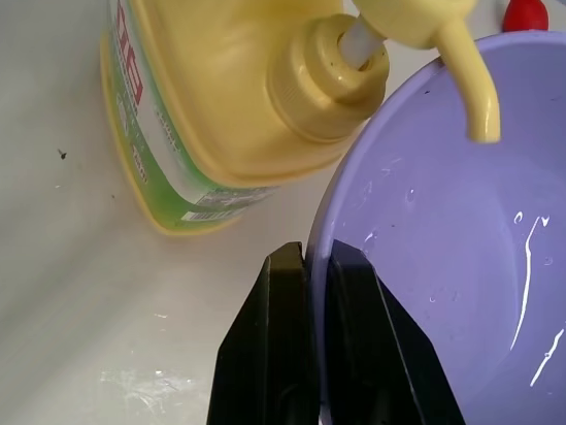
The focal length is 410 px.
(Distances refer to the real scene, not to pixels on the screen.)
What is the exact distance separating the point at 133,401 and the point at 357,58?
22.6cm

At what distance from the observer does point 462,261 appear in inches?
5.25

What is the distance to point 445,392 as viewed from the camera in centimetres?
5.9

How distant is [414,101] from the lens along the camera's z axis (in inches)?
3.78

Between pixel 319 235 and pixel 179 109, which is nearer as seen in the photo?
pixel 319 235

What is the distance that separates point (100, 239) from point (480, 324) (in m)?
0.208

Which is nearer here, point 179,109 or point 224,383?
point 224,383

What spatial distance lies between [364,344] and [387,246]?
0.061 m

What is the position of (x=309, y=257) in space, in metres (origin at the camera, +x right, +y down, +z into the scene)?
(0.006, 0.009, 0.083)

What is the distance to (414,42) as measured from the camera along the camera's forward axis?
0.275 ft

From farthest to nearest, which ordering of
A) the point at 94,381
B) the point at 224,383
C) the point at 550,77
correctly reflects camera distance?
1. the point at 94,381
2. the point at 550,77
3. the point at 224,383

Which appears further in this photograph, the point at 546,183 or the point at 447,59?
the point at 546,183

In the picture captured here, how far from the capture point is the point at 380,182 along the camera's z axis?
4.48 inches

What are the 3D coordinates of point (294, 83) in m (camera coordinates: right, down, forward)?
(0.003, -0.036, 0.113)

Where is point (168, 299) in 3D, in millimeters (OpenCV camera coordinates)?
(-71, 54, 253)

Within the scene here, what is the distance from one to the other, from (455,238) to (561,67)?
56 mm

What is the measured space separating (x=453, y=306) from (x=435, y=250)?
0.071ft

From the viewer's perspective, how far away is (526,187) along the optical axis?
134 mm

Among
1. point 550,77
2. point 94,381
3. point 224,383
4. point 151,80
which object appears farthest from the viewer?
point 94,381

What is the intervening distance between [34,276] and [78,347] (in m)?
0.046

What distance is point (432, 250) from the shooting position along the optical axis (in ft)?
0.422

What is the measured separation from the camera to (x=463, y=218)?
131mm

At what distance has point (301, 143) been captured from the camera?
130 mm
